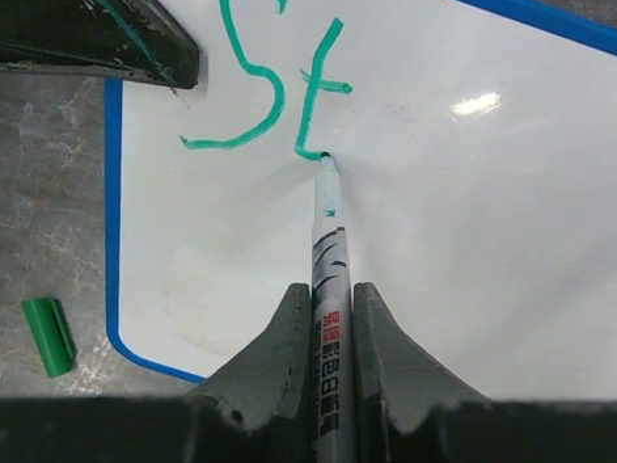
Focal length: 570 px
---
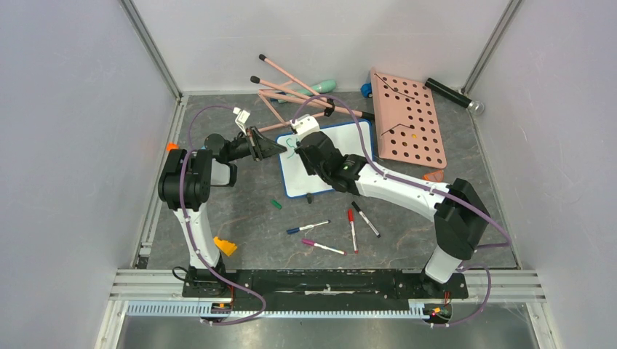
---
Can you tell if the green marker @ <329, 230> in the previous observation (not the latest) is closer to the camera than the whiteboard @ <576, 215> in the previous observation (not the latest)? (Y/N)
Y.
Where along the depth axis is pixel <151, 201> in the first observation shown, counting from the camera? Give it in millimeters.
About 213 mm.
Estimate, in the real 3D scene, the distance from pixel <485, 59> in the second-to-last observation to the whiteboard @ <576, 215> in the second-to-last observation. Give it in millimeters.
About 64 mm.
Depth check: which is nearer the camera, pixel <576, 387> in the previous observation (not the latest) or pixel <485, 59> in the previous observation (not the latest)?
Pixel <485, 59> in the previous observation (not the latest).
